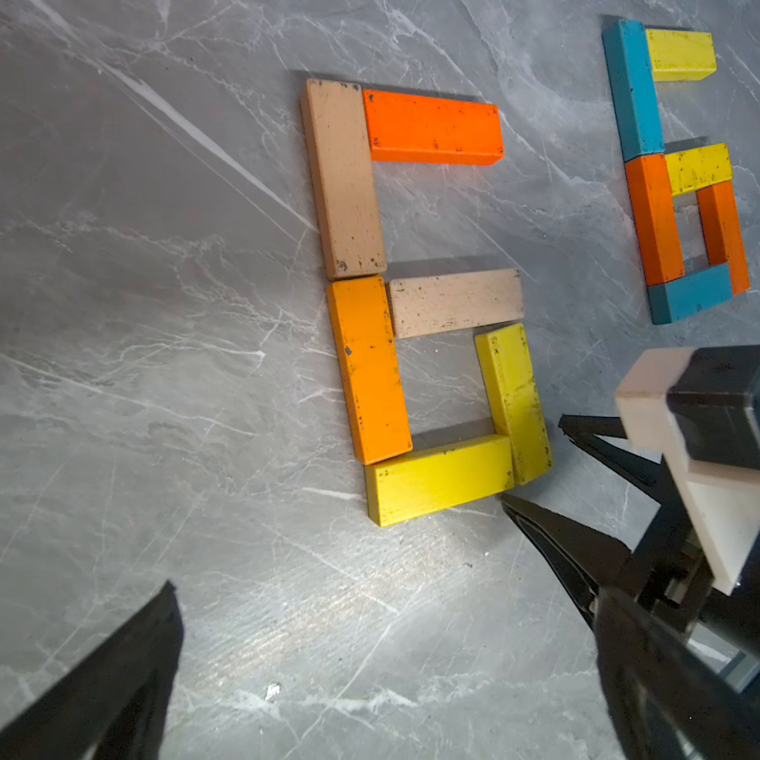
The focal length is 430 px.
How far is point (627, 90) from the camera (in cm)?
31.1
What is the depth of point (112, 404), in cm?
17.9
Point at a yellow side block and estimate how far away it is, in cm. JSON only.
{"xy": [429, 481], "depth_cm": 23.0}
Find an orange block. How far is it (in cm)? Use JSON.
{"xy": [420, 130], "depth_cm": 23.1}
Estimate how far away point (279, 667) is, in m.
0.207
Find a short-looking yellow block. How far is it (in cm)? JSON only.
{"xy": [682, 51], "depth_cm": 33.7}
